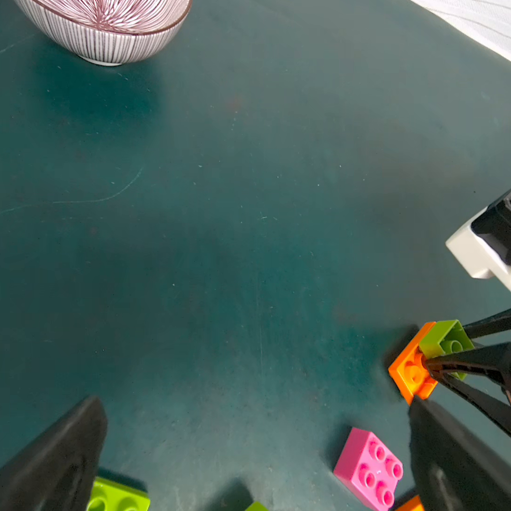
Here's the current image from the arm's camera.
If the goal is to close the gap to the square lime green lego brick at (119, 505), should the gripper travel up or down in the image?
Down
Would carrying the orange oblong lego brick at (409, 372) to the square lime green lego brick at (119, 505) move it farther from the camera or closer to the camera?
Closer
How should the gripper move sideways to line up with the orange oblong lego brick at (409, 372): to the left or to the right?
Right
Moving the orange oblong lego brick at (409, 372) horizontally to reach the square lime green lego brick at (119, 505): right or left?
Left
